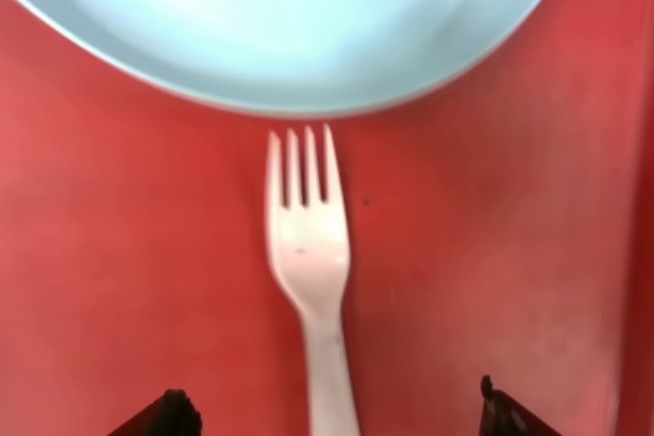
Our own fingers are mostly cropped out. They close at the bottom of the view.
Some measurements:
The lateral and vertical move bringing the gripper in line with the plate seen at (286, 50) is 1.5 cm left and 6.3 cm up.
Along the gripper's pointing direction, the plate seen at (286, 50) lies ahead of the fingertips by 7.7 cm.
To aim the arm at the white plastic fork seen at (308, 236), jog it 0.9 cm left and 0.9 cm up.
